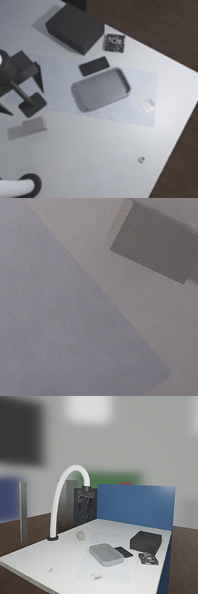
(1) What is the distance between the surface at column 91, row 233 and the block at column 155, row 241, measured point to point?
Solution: 7.9cm
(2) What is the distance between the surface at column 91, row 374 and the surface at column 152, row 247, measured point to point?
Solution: 19.9cm
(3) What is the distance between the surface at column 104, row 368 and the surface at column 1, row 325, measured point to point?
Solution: 14.0cm
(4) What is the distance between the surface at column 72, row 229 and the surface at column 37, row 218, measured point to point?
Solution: 3.9cm
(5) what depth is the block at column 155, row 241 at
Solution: 27.3cm
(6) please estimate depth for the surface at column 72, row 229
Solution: 31.9cm
